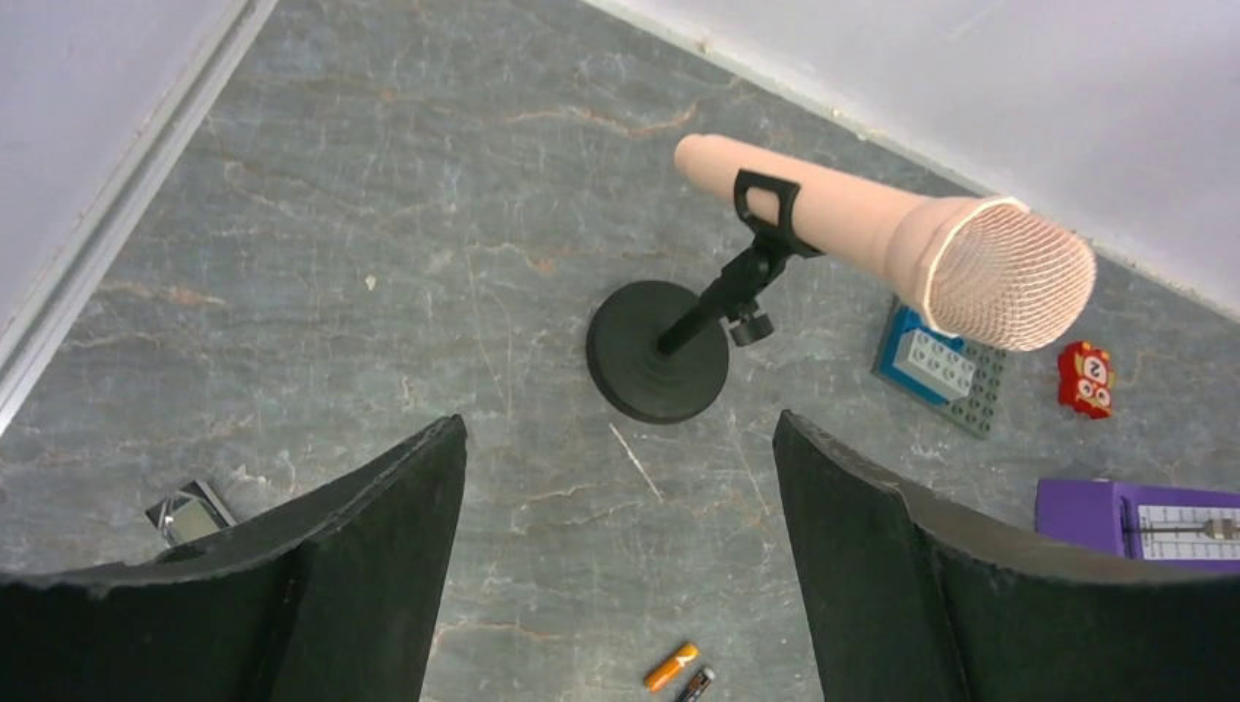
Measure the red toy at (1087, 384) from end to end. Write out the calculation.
Actual size ≈ 7.5 cm
Edge pixels: (1087, 341), (1087, 414)
Size in pixels = 414 − 341 = 73 px
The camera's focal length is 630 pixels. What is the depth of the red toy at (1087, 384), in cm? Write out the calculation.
Depth = focal length × actual size ÷ size in pixels = 630 × 7.5 ÷ 73 = 64.7 cm
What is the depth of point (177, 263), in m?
0.41
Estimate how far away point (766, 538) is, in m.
0.49
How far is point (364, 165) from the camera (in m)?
0.47
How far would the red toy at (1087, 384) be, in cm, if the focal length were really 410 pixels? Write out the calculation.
Depth = focal length × actual size ÷ size in pixels = 410 × 7.5 ÷ 73 = 42.1 cm
